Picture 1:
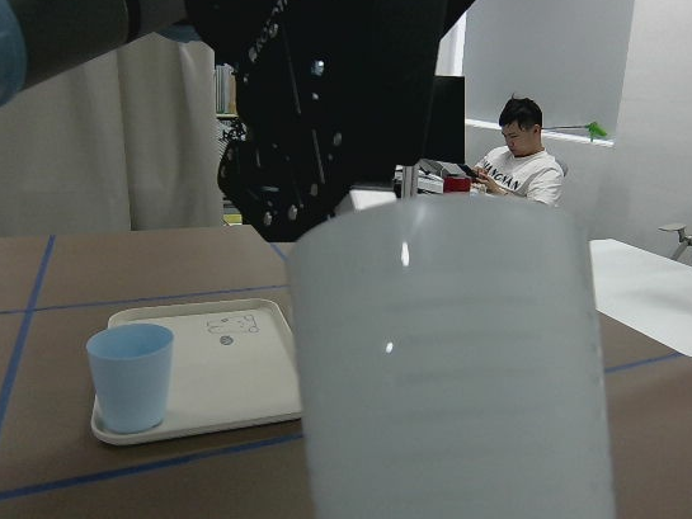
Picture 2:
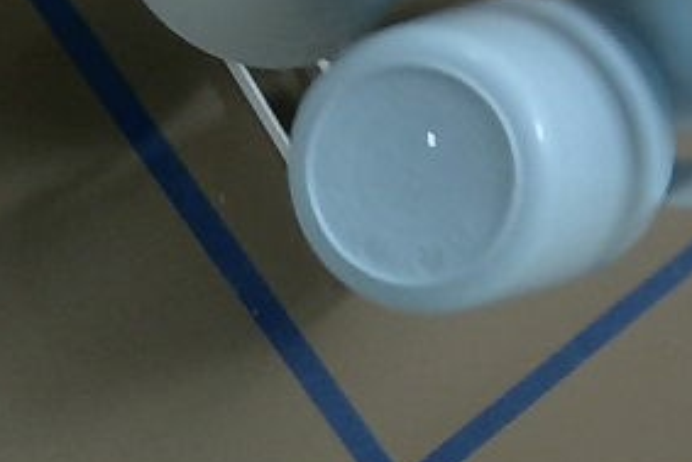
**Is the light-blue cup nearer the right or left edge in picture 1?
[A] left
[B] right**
A

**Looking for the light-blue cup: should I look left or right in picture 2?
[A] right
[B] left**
A

